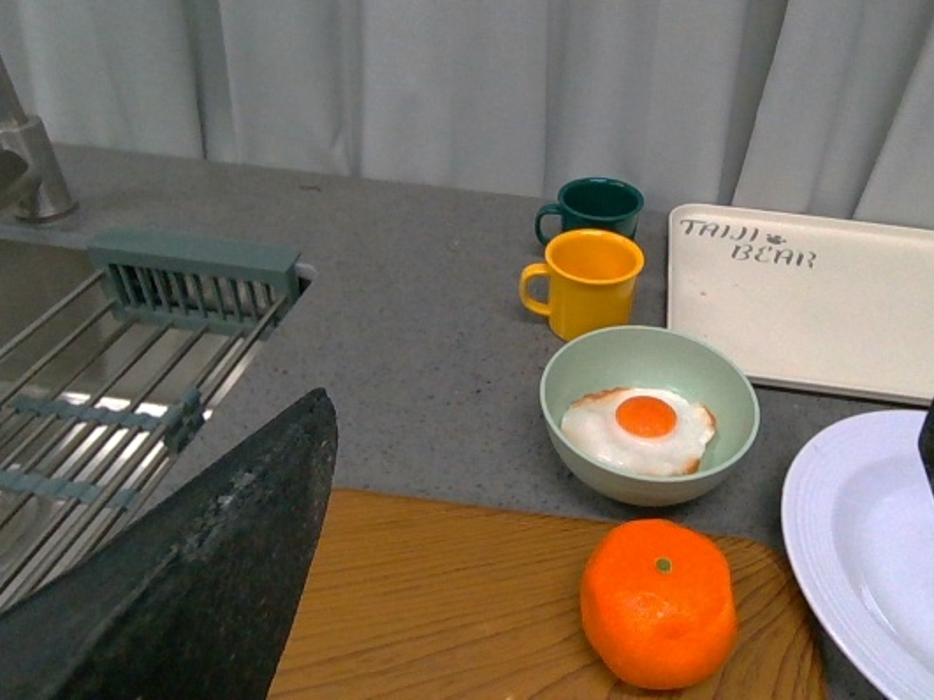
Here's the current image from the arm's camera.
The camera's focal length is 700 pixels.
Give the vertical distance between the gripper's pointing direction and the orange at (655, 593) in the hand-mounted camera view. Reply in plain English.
Looks like 8.1 inches down.
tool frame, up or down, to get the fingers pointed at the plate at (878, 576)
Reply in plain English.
Move down.
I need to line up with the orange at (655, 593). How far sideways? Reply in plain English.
1.3 inches right.
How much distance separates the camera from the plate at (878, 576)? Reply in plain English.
It's roughly 15.5 inches from the lens.
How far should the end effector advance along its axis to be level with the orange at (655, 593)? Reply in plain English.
4.8 inches or so.
